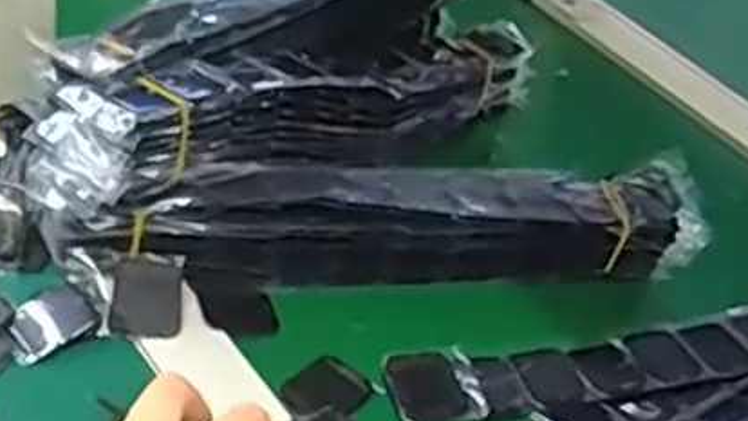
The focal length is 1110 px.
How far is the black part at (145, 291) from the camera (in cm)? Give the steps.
Edge pixels: (143, 254), (143, 338)
Physical span: about 4.1 cm
Span in pixels = 338 - 254 = 84 px
Distance from the camera = focal length * physical span / span in pixels = 1110 * 4.1 / 84 = 54.2 cm
